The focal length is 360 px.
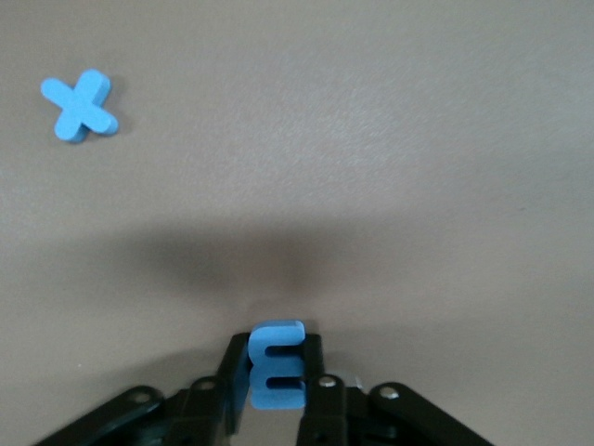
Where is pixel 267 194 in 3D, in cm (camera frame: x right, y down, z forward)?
(-1.3, -1.2, 15.0)

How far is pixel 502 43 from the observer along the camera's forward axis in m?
0.148

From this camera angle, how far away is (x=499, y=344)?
6.26 inches

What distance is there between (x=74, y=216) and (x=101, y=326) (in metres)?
0.048

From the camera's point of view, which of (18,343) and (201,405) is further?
(18,343)

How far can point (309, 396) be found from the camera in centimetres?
11.1

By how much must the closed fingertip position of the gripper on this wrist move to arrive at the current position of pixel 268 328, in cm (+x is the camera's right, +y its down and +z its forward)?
(-0.2, -1.7, -1.7)

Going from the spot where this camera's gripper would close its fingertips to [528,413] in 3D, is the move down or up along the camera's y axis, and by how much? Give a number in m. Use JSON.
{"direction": "down", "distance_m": 0.026}

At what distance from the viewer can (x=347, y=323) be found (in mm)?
156

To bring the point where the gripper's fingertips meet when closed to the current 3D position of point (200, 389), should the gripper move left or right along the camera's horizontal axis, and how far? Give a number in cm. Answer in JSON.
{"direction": "left", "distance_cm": 2.0}

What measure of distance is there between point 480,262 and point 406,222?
37 mm

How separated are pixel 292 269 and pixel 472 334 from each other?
85mm

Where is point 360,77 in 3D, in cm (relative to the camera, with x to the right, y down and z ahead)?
(2.5, -6.1, 14.8)

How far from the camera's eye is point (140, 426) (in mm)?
102

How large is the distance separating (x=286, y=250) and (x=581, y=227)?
0.425 feet

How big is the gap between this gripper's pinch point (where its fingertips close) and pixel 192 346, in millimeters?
37

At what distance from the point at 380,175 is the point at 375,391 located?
8.4cm

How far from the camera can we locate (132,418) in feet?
0.327

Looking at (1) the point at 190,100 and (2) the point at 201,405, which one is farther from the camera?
(1) the point at 190,100

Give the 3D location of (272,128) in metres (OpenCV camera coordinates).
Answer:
(-0.011, -0.040, 0.148)

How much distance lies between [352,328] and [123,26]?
0.157 metres

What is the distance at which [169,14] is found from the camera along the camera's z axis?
143mm

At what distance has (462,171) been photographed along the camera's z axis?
0.152 metres

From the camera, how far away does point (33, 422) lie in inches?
6.11
